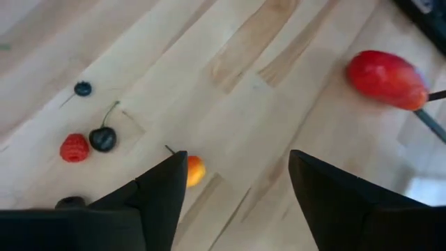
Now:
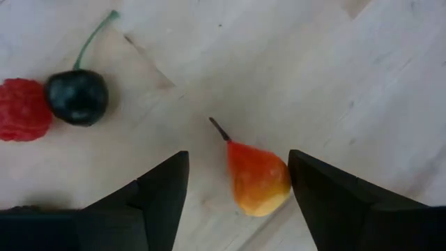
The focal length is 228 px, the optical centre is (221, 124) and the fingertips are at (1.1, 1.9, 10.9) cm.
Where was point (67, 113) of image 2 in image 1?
[100, 146]
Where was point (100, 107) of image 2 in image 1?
[113, 143]
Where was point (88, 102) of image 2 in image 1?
[109, 141]
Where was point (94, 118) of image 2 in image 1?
[110, 148]
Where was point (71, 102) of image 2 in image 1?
[102, 141]
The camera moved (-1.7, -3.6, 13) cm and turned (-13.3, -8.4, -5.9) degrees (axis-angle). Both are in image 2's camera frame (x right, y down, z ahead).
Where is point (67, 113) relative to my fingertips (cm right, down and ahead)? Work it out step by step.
Same point in image 1: (100, 146)
Lens distortion: small
With the camera's turn undone = (100, 146) rotated by (13.3, 8.4, 5.9) degrees = (140, 83)
Disparity in x = 140 - 67 = 73 px
Pixels from centre = 140 - 221 = -81 px
Depth = (focal length × move right - pixels from centre × move ahead) / disparity = (228 × (-1.7) - (-81) × 13) / 73 = (-387.6 - (-1053)) / 73 = 665.4 / 73 = 9.1 cm
Right of the camera = (x - centre x) × depth / focal length = (67 - 221) × 9.1 / 228 = -6.1 cm
Down from the camera = (y - centre y) × depth / focal length = (113 - 124) × 9.1 / 228 = -0.4 cm
From the fingertips = (right, down, depth) - fingertips = (-6.1, -0.4, 9.1) - (1.1, 1.9, 10.9) = (-7.2, -2.3, -1.8) cm
Is that point where the fingertips would close? no
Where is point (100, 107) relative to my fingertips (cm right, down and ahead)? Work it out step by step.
Same point in image 1: (113, 143)
Lens distortion: small
With the camera's turn undone = (113, 143) rotated by (13.3, 8.4, 5.9) degrees = (152, 81)
Disparity in x = 152 - 100 = 52 px
Pixels from centre = 152 - 221 = -69 px
Depth = (focal length × move right - pixels from centre × move ahead) / disparity = (228 × (-1.7) - (-69) × 13) / 52 = (-387.6 - (-897)) / 52 = 509.4 / 52 = 9.8 cm
Right of the camera = (x - centre x) × depth / focal length = (100 - 221) × 9.8 / 228 = -5.2 cm
Down from the camera = (y - centre y) × depth / focal length = (107 - 124) × 9.8 / 228 = -0.7 cm
From the fingertips = (right, down, depth) - fingertips = (-5.2, -0.7, 9.8) - (1.1, 1.9, 10.9) = (-6.3, -2.6, -1.1) cm
Is that point where the fingertips would close? no
